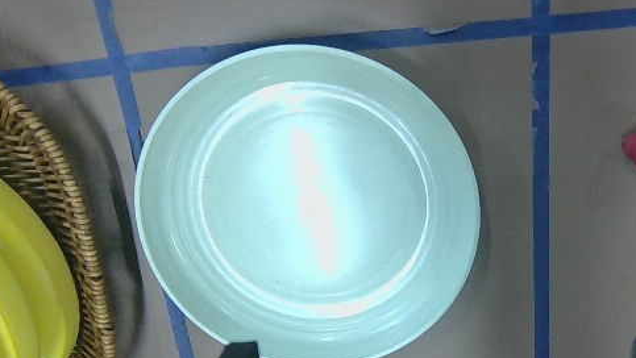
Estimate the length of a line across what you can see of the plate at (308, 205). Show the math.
Real size ≈ 19.5 cm
Opposite edges: (136, 206), (478, 206)
Size in pixels = 478 − 136 = 342 px
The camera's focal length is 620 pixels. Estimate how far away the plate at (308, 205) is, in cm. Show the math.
Depth = focal length × real size / size in pixels = 620 × 19.5 / 342 = 35.4 cm
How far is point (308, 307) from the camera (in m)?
0.388
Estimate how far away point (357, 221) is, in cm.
37.0
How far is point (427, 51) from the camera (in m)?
0.340
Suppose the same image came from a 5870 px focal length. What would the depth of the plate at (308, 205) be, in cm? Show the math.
Depth = focal length × real size / size in pixels = 5870 × 19.5 / 342 = 334.7 cm
